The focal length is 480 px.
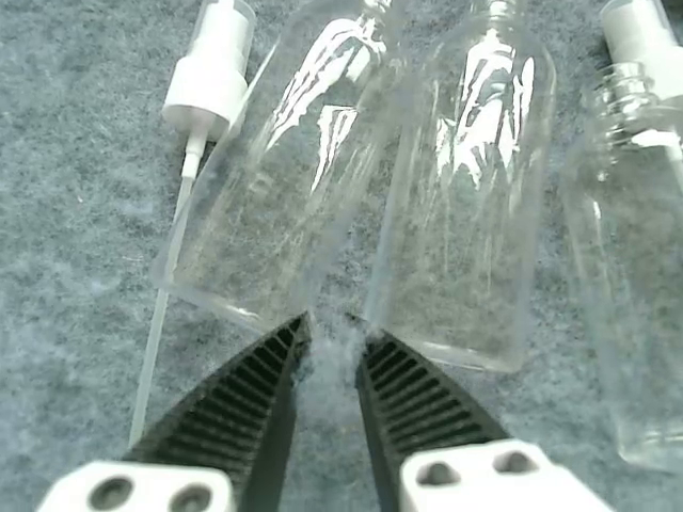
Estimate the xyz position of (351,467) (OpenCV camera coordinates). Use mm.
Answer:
(3, 61, 138)

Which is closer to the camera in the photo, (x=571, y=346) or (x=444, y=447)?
(x=444, y=447)

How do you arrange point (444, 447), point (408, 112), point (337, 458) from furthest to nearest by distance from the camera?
point (408, 112) → point (337, 458) → point (444, 447)

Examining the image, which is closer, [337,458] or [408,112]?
[337,458]

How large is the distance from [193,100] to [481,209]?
9.3 centimetres

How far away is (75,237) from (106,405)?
0.171 ft

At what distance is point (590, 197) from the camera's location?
0.157 meters

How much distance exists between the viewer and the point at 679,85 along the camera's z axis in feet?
0.466

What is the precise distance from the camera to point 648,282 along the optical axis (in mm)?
152

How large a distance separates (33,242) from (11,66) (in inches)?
2.47

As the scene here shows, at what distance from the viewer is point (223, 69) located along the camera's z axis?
0.470ft

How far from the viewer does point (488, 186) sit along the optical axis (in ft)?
0.504

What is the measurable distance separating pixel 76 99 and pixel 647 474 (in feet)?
0.694

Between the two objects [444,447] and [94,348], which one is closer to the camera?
[444,447]

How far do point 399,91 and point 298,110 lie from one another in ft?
0.113

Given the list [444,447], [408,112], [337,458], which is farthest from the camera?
[408,112]

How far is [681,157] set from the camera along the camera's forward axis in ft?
0.513

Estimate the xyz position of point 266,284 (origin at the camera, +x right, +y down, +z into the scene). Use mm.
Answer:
(-23, 9, 148)

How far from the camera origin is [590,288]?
151 millimetres

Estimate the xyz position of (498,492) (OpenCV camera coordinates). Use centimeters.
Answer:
(2.3, 3.4, 7.0)

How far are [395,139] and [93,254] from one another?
10.2 cm

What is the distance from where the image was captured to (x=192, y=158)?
0.489ft

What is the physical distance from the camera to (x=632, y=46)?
15.1cm
